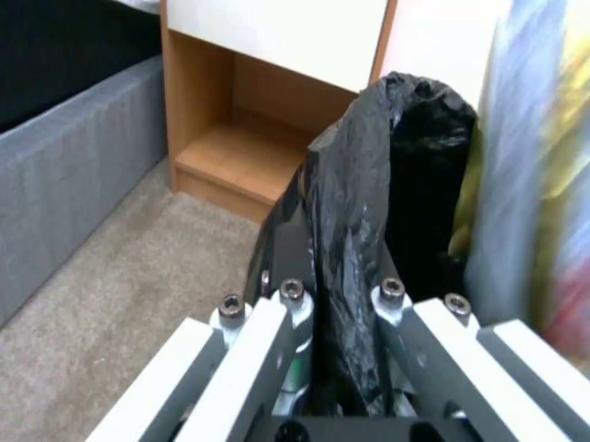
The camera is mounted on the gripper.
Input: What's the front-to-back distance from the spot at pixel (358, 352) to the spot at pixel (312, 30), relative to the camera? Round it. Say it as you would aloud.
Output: fifteen inches
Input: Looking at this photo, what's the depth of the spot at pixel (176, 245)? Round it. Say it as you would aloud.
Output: twenty-three inches
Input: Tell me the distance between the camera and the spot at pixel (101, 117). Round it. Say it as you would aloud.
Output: twenty-one inches
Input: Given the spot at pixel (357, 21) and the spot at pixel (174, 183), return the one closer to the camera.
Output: the spot at pixel (357, 21)
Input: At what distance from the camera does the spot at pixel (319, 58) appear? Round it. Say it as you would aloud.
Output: nineteen inches
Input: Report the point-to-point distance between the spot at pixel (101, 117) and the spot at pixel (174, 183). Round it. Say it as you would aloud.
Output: seven inches
